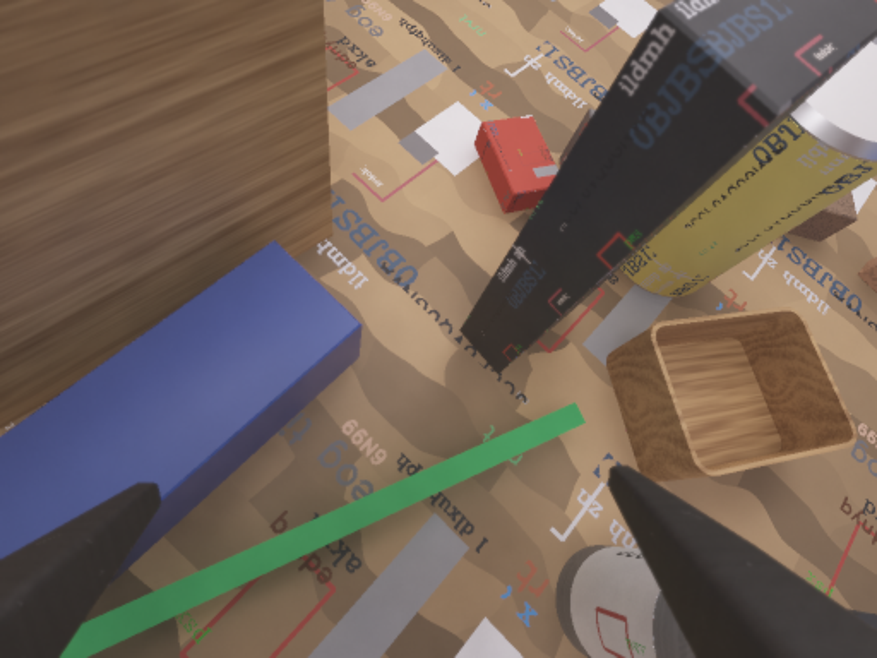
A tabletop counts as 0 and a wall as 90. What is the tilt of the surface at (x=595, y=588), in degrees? 90 degrees
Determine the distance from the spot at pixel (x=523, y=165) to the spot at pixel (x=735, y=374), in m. 0.164 m
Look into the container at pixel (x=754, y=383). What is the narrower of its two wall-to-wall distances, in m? 0.064 m
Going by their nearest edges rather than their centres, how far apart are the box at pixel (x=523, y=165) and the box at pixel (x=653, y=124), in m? 0.039 m
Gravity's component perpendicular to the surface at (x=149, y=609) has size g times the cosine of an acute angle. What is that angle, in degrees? 0 degrees
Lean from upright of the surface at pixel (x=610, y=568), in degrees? 0 degrees
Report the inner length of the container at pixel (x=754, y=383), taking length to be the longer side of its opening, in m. 0.083 m
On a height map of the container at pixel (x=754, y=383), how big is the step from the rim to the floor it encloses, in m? 0.039 m
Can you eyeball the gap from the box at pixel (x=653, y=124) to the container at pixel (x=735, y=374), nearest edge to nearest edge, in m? 0.030 m
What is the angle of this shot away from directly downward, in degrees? 24 degrees
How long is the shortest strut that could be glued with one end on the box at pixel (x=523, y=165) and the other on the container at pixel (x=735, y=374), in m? 0.093 m
